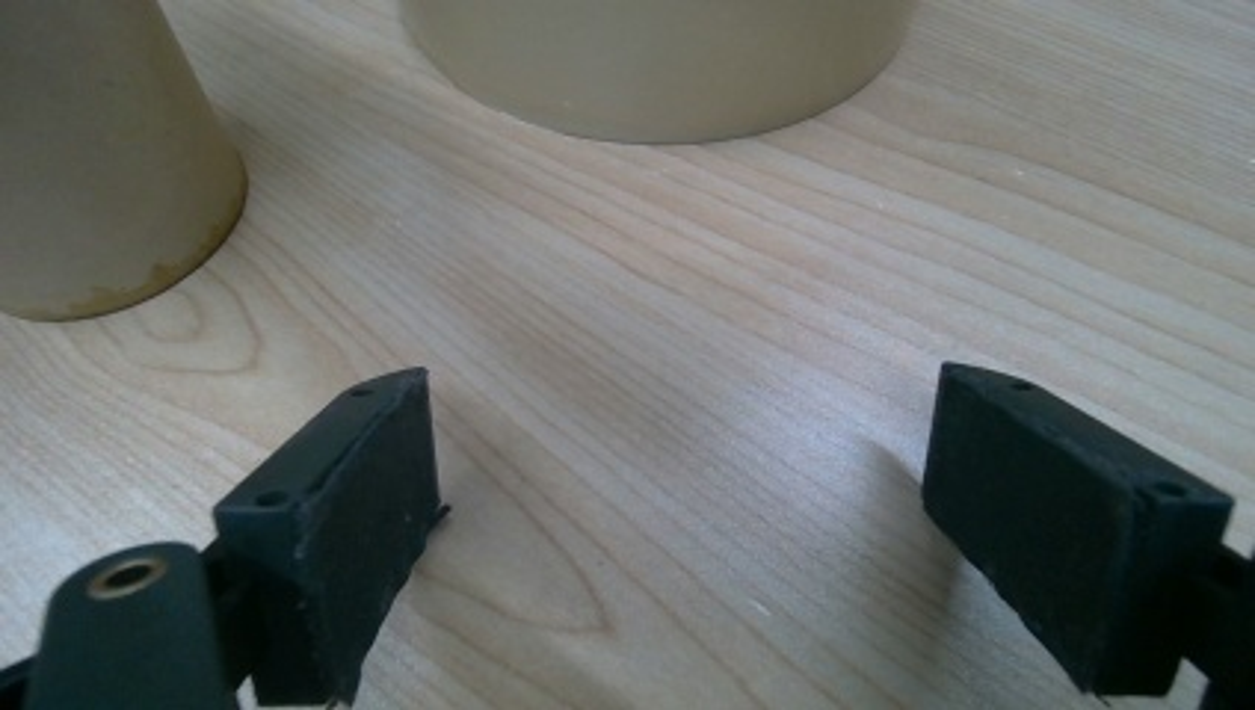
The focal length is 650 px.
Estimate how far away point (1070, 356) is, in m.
0.11
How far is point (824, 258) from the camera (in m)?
0.12
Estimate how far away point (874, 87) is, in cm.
14.9
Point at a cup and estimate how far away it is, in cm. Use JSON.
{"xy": [611, 69], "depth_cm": 12.6}
